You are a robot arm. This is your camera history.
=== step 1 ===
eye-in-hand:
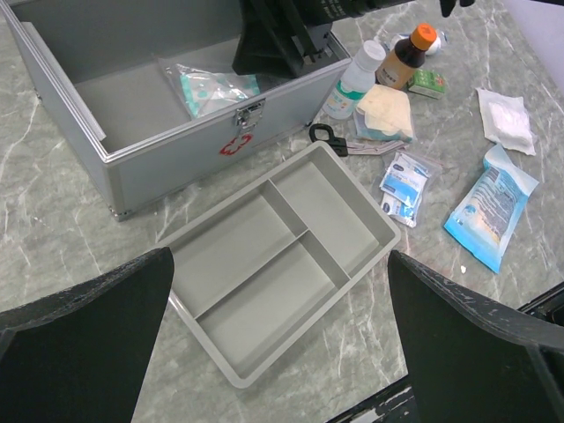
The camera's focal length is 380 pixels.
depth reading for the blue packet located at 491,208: 50 centimeters
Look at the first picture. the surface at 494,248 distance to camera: 49 centimeters
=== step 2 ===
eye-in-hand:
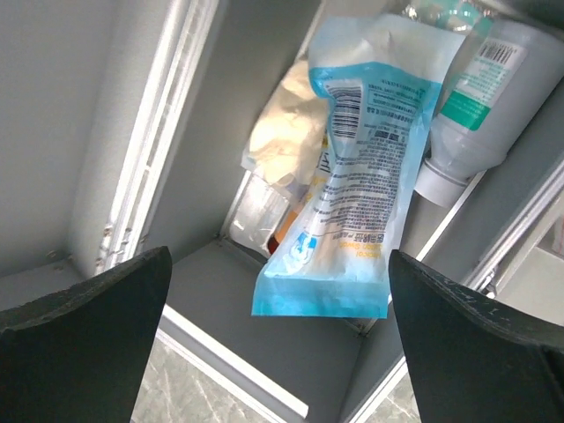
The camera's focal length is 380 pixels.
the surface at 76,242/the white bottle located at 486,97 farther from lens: the surface at 76,242
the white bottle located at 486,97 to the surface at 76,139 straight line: 21 centimeters
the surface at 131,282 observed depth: 12 centimeters
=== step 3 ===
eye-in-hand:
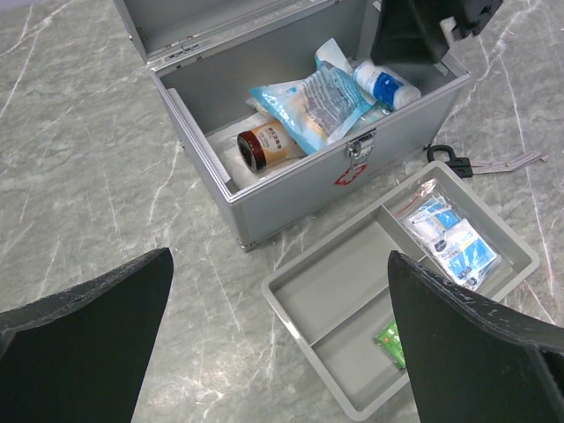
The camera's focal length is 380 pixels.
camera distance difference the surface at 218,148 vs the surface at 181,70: 7 centimeters
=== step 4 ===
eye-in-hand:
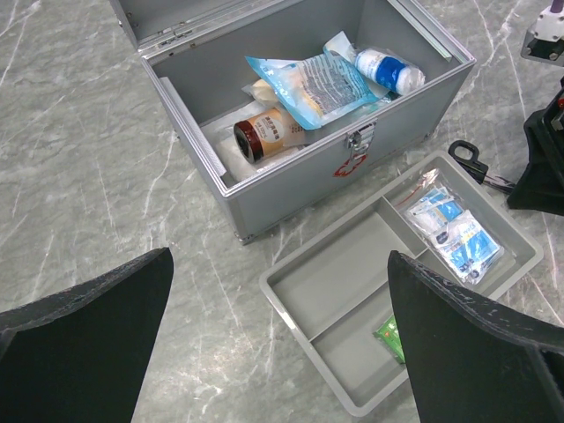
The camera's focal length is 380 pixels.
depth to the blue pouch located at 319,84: 40 centimeters
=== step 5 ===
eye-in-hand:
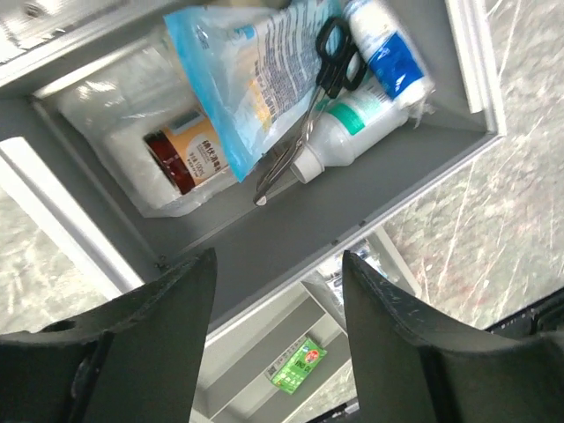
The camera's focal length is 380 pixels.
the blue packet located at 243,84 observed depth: 23 centimeters
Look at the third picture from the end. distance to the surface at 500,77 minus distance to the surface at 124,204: 7 centimeters
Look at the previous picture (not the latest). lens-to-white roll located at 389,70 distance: 39 centimeters
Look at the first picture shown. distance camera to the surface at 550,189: 58 centimeters
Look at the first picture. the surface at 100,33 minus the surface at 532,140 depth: -25 centimeters
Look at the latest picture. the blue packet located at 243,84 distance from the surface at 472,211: 32 centimeters
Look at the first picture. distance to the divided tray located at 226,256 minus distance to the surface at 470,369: 30 centimeters
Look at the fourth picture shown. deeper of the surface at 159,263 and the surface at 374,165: the surface at 374,165
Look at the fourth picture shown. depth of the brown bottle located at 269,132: 37 centimeters
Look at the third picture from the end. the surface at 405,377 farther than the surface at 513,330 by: 24 centimeters
